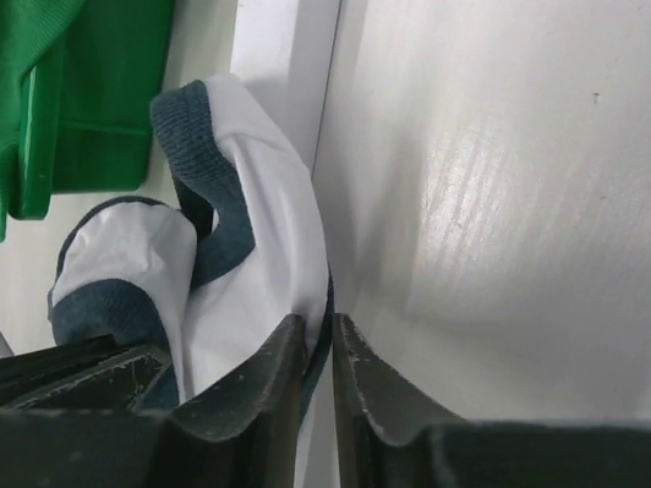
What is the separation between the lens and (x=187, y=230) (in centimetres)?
17.2

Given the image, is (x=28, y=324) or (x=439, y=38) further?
(x=28, y=324)

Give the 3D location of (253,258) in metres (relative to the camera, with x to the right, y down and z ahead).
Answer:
(-0.024, 0.005, 0.160)

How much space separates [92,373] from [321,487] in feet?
0.303

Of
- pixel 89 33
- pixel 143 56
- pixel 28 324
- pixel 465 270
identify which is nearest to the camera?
pixel 465 270

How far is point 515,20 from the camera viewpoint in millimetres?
121

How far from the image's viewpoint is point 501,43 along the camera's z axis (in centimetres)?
12.4

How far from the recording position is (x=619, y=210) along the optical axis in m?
0.107

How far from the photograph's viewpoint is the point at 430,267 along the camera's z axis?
0.141 metres

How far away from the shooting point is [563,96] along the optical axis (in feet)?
0.374

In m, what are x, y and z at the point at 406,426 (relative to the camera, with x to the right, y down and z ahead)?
(0.012, 0.027, 0.070)

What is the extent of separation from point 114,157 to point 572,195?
0.673ft

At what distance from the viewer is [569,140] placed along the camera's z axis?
11.3cm

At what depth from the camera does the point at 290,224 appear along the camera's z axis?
5.38 inches

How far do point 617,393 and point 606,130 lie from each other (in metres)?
0.060

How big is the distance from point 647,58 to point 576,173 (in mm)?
27

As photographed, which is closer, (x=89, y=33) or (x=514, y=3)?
(x=514, y=3)

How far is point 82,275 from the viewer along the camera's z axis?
0.162 metres

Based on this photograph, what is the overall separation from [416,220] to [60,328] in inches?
4.89

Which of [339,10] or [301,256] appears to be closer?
[301,256]

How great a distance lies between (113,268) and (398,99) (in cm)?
10.7

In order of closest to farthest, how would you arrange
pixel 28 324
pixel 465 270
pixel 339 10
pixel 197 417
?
pixel 197 417, pixel 465 270, pixel 339 10, pixel 28 324

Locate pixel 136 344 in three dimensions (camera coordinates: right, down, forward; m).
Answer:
(-0.062, 0.033, 0.157)
